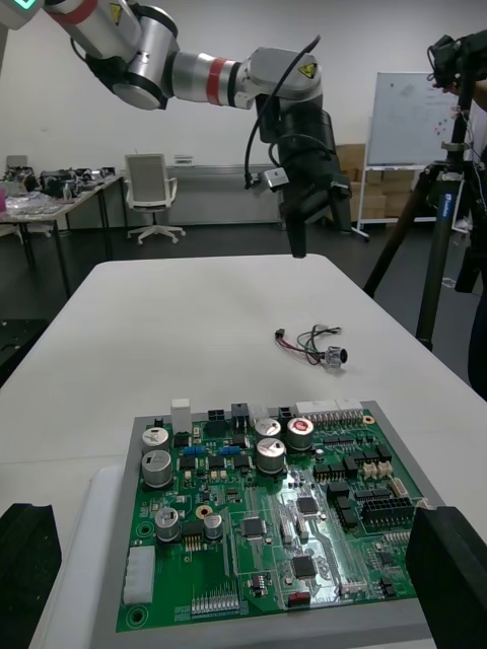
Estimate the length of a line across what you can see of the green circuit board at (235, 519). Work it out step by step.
Real size ≈ 16.4 cm
Opposite edges: (131, 529), (418, 502)
Size in the image = √((418 - 131)² + (529 - 502)²) = 288 px
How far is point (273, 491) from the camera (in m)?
0.240
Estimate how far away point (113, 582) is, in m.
0.190
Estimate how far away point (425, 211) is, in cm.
490.8
